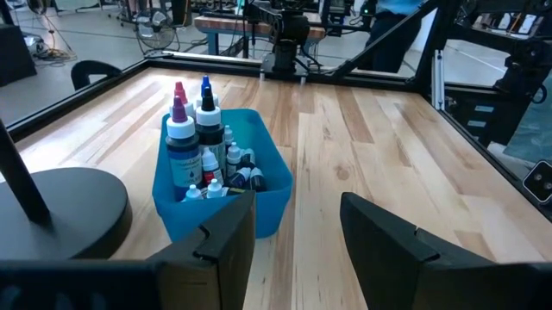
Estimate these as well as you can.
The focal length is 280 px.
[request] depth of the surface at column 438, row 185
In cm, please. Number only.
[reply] 39.3
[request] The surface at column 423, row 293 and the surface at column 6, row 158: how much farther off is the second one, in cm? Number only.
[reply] 16.1
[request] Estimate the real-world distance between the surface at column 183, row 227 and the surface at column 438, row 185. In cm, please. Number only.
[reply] 34.5
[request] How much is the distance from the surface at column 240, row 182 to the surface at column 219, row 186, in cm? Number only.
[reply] 4.3
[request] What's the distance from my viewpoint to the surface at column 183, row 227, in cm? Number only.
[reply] 24.6
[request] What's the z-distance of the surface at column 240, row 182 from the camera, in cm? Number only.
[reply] 31.6
